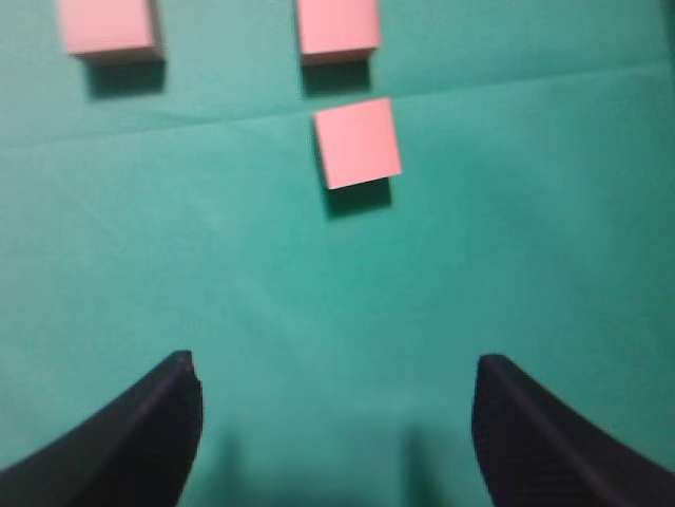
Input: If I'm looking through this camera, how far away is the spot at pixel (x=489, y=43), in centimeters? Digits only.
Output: 23.6
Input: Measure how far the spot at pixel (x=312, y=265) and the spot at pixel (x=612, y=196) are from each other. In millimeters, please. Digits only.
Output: 147
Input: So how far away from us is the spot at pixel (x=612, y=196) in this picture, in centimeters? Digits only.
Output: 25.1
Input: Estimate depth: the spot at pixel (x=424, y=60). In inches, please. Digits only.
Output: 9.2
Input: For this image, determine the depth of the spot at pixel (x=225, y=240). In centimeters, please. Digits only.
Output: 23.6
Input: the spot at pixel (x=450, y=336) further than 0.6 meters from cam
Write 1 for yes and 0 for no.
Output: 0
